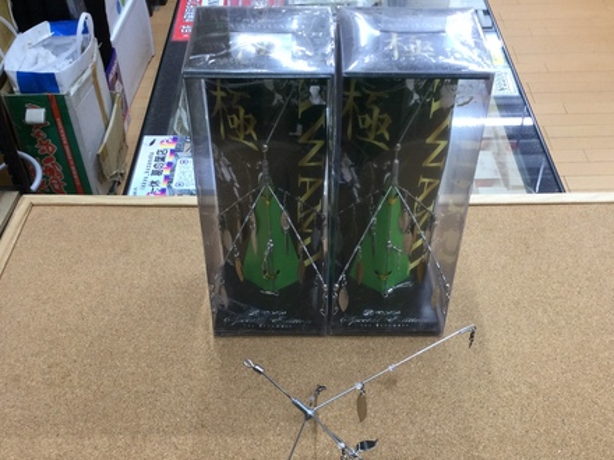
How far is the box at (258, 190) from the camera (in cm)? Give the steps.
Edge pixels: (258, 7), (258, 335)
Actual size ≈ 24.1 cm
Size in the image = 335 - 7 = 328 px
Focal length ≈ 750 px
Distance = focal length * actual size / size in the image = 750 * 24.1 / 328 = 55.1 cm
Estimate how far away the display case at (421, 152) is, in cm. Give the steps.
Edge pixels: (415, 8), (405, 335)
Actual size ≈ 24.2 cm
Size in the image = sqrt((415 - 405)^2 + (335 - 8)^2) = 327 px
Distance = focal length * actual size / size in the image = 750 * 24.2 / 327 = 55.5 cm
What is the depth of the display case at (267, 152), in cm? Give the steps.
Edge pixels: (257, 7), (257, 335)
Actual size ≈ 24.1 cm
Size in the image = 335 - 7 = 328 px
Distance = focal length * actual size / size in the image = 750 * 24.1 / 328 = 55.1 cm
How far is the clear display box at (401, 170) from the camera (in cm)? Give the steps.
Edge pixels: (416, 8), (407, 333)
Actual size ≈ 24.1 cm
Size in the image = sqrt((416 - 407)^2 + (333 - 8)^2) = 325 px
Distance = focal length * actual size / size in the image = 750 * 24.1 / 325 = 55.6 cm
